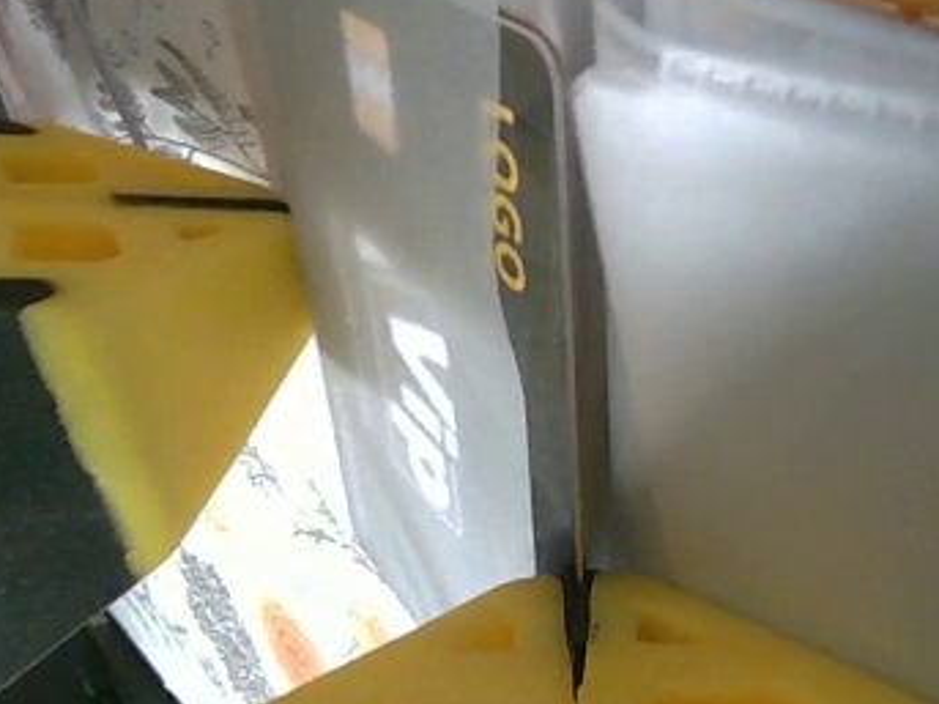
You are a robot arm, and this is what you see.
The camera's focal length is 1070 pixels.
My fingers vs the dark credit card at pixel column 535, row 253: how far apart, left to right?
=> Left: 0.003 m.
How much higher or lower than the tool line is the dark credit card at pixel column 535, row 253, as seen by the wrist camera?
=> Up: 0.034 m.
